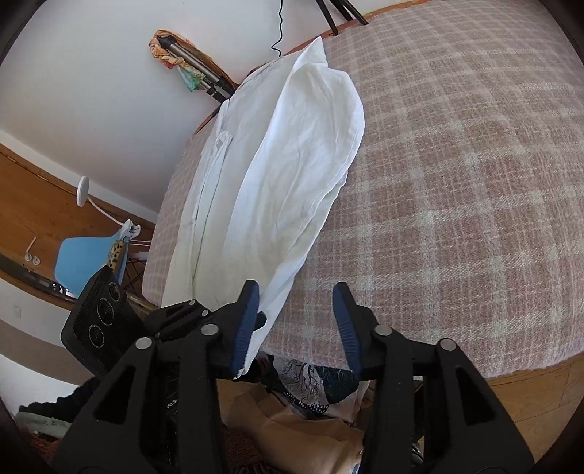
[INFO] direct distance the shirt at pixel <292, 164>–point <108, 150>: 50 inches
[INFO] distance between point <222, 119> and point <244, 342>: 21 inches
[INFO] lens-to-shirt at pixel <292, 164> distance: 10 inches
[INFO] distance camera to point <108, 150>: 35 inches
